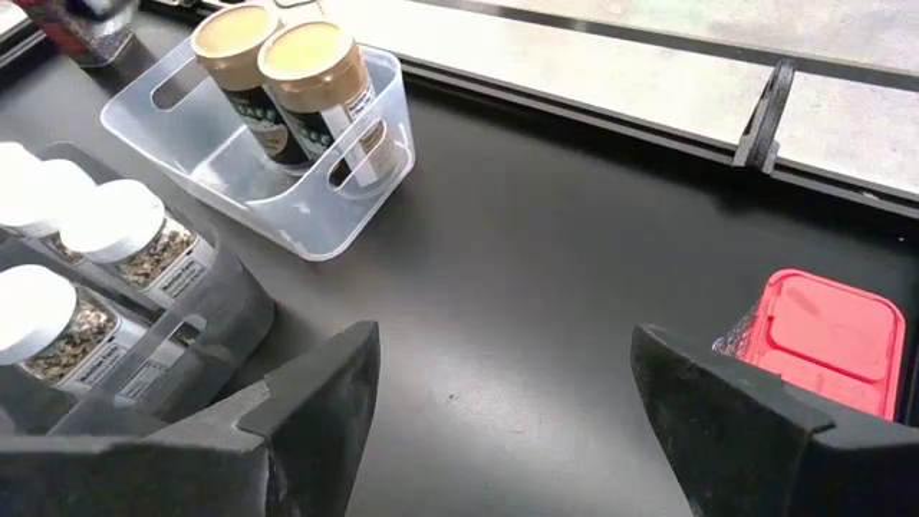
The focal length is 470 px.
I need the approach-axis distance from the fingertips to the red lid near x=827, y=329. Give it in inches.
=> Looks like 3 inches.
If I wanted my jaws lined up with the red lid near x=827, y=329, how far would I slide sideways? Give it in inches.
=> Should be 5 inches to the right.
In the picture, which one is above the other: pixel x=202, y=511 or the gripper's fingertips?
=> In the picture, the gripper's fingertips are above pixel x=202, y=511.
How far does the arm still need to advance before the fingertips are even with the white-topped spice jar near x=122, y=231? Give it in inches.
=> 5 inches or so.
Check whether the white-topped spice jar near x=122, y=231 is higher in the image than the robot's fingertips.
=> Yes.
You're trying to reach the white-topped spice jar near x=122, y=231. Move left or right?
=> Should be left.
